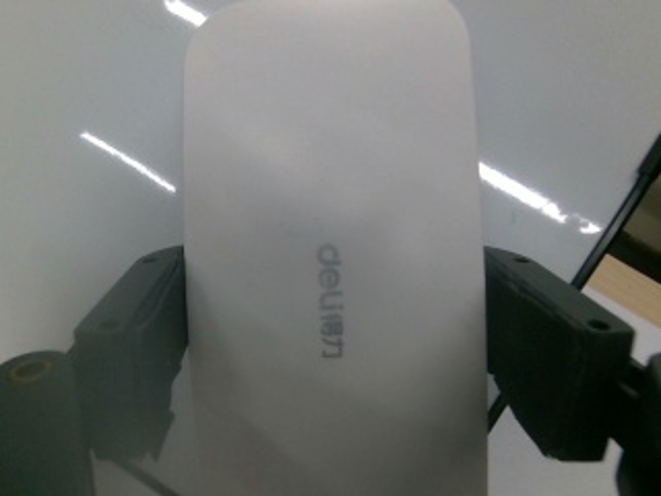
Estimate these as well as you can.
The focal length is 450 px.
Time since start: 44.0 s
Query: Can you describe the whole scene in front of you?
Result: A pale object with rounded corners and grey "deli" lettering sits between my two dark gripper fingers. Behind it is a glossy, light-coloured surface with bright streaks of reflected light. A thin black rod or cable and a bit of wood-coloured surface show at the right.
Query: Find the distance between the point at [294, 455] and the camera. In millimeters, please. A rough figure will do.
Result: roughly 87 millimeters
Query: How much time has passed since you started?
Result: 44.0 seconds have passed since I started.
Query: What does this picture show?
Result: It shows a pale, rounded object with a printed logo between two dark gripper fingers, in front of a shiny light surface.
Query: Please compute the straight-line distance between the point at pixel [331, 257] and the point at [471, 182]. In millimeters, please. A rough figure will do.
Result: roughly 31 millimeters
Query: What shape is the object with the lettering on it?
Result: It is a rectangle with rounded corners.
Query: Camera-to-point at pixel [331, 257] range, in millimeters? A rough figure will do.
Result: roughly 85 millimeters
